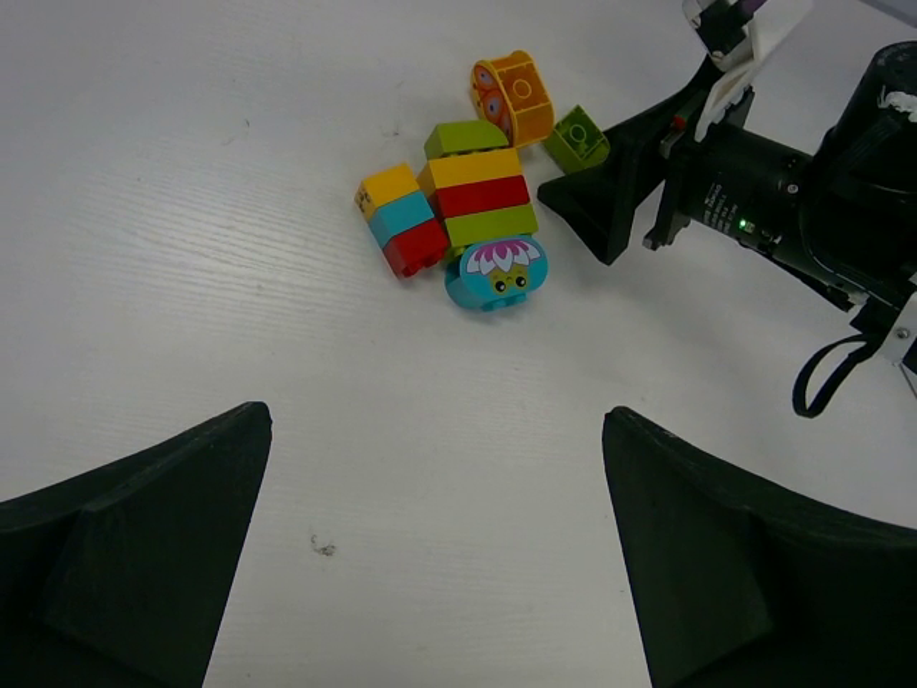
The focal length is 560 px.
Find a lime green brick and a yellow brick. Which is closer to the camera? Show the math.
Lime green brick: pixel (578, 144), depth ~ 39.8 cm
Yellow brick: pixel (396, 182), depth ~ 33.8 cm
Comparison: 33.8 < 39.8
Answer: yellow brick
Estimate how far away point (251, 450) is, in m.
0.136
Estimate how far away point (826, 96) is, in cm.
51.8
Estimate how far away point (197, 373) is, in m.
0.320
